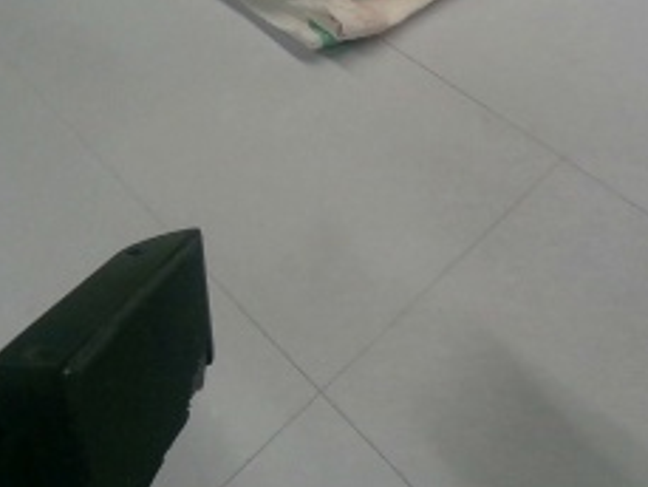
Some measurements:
pixel 18,298 depth estimate ... 7.0 in
pixel 488,448 depth (from camera) ... 5.3 in
pixel 26,259 observed depth ... 7.2 in
lens-to-pixel 309,363 distance ... 6.0 in
pixel 250,423 distance to camera ... 5.8 in
closer one (pixel 174,75, pixel 290,434) ... pixel 290,434
range pixel 174,75 to pixel 18,298 ... 3.3 in
Euclidean distance pixel 250,423 to pixel 488,448 ... 2.2 in
